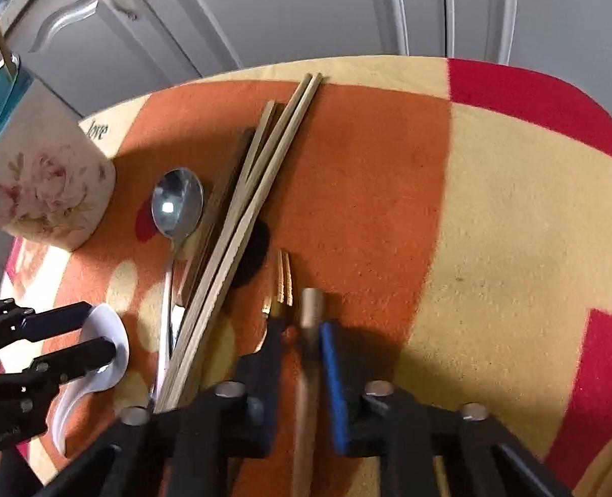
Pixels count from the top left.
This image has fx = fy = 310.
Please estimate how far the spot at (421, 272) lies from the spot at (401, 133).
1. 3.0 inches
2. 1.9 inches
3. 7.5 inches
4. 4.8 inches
1. 3.0 inches
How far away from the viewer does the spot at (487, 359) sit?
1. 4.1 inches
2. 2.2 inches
1. 4.1 inches
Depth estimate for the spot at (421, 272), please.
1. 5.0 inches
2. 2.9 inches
1. 5.0 inches
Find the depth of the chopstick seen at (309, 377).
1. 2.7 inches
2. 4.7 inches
2. 4.7 inches
